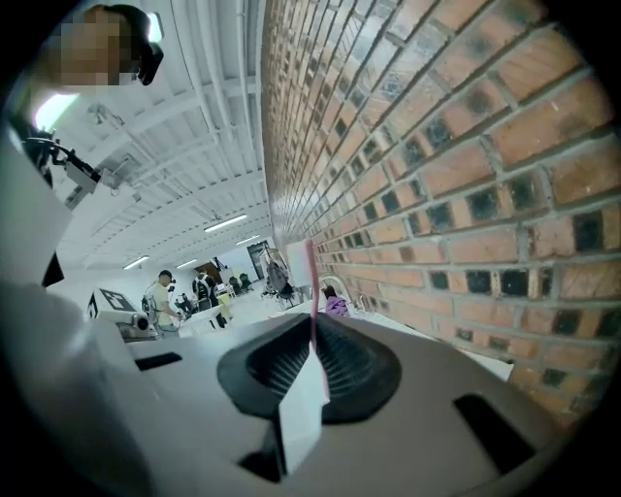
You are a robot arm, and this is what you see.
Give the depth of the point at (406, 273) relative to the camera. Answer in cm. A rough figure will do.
32 cm.

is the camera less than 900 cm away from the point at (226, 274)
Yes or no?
Yes.

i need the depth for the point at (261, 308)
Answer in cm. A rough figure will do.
363 cm.

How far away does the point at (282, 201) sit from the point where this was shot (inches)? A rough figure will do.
59 in.

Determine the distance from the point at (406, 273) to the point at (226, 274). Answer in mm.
5620 mm.

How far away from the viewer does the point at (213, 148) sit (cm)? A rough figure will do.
162 cm.

